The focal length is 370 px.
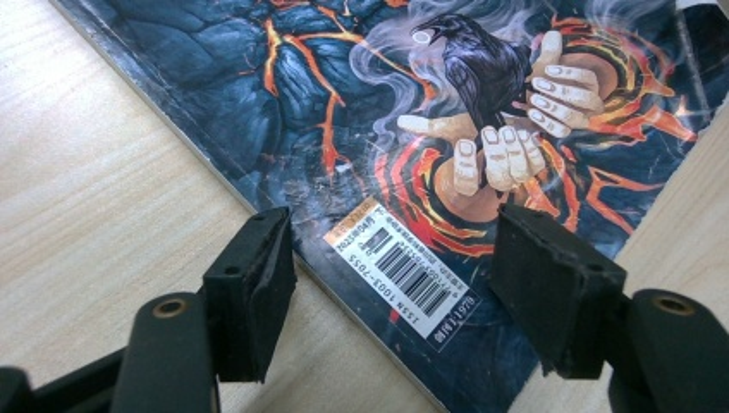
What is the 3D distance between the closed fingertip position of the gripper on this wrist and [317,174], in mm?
31

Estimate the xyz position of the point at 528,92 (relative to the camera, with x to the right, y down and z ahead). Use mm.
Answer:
(62, -44, 141)

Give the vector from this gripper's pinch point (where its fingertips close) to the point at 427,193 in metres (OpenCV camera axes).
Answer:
(0.010, -0.012, 0.005)

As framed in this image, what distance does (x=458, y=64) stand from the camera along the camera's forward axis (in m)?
0.145

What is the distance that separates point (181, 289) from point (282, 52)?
0.092m

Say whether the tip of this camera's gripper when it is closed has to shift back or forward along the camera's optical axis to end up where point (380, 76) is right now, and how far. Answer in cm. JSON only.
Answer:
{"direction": "forward", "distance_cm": 2.5}

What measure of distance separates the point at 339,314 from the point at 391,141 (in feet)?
0.191

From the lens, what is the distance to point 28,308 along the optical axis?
10.1 centimetres

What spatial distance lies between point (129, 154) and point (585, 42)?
182 millimetres

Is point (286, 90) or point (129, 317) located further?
point (286, 90)

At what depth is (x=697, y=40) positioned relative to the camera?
15.6 centimetres

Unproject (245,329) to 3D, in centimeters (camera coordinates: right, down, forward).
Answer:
(-2.1, 2.1, 6.5)

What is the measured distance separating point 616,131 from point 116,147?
17.7cm

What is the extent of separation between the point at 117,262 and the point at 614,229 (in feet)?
0.497

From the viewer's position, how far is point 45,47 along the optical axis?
0.470 feet

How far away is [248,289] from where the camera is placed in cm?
6.6

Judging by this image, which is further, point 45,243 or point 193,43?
point 193,43

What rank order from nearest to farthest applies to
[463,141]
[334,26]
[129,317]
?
[129,317] → [463,141] → [334,26]

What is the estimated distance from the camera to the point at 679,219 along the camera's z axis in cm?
13.1

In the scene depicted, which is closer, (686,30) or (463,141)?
(463,141)

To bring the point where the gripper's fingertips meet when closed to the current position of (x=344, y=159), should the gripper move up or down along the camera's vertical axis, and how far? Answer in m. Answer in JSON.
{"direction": "up", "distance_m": 0.023}

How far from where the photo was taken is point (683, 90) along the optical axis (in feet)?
0.470

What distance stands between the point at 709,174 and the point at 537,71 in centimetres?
7.6

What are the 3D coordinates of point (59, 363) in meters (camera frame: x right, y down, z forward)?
(-0.079, 0.041, 0.096)

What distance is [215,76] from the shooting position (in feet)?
0.437

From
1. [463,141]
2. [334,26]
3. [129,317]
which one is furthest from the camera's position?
[334,26]

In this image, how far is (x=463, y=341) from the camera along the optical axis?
0.099 meters
